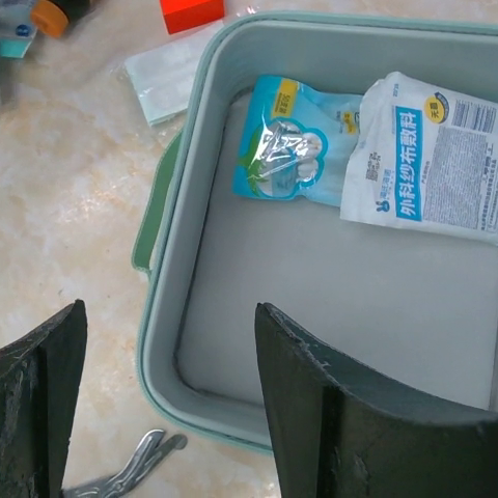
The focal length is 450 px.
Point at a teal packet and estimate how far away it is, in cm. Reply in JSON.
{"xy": [302, 119], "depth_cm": 31.3}
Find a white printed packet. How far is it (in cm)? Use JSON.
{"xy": [433, 168], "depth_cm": 28.8}
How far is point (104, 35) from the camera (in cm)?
39.7
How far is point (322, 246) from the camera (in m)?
0.319
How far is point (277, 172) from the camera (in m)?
0.315
